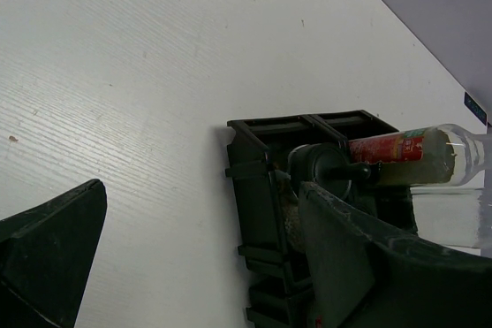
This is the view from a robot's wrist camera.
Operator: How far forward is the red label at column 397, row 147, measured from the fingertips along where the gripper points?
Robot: 6.0 inches
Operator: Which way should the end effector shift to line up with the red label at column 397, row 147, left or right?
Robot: right
